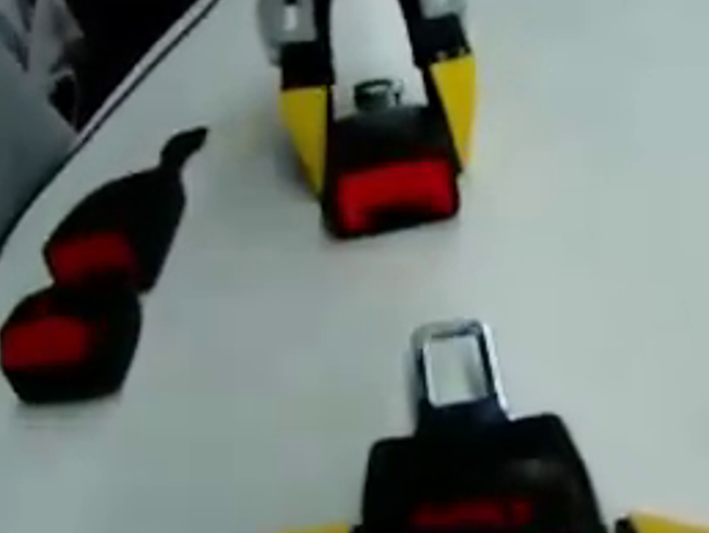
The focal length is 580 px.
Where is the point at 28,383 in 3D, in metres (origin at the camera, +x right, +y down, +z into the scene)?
(-0.116, 0.039, 0.178)

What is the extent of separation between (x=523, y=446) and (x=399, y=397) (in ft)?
0.17

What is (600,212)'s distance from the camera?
0.21m

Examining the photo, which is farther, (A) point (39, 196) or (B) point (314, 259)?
(A) point (39, 196)

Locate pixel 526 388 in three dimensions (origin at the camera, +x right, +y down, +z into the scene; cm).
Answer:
(4.7, 3.4, 15.3)

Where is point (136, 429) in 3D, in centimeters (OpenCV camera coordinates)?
(-7.2, 5.1, 17.3)

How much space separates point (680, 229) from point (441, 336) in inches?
4.07

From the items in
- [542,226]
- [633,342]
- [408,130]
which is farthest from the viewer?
[408,130]

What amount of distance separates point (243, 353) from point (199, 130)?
201 mm

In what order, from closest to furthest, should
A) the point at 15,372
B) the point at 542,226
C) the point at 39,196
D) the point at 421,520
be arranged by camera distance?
1. the point at 421,520
2. the point at 15,372
3. the point at 542,226
4. the point at 39,196

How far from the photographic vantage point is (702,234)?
0.18m

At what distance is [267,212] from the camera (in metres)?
0.26

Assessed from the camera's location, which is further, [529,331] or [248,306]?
[248,306]

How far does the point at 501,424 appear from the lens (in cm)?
12.4

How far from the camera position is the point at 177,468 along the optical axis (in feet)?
0.52

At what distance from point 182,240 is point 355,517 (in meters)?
0.16

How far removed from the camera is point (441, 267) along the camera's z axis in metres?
0.20

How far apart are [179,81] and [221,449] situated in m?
0.39

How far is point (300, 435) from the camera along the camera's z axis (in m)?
0.16

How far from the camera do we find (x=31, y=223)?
317 mm

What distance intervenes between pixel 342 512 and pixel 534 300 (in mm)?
90

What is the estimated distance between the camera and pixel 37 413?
7.41 inches

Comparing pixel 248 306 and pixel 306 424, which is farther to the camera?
pixel 248 306
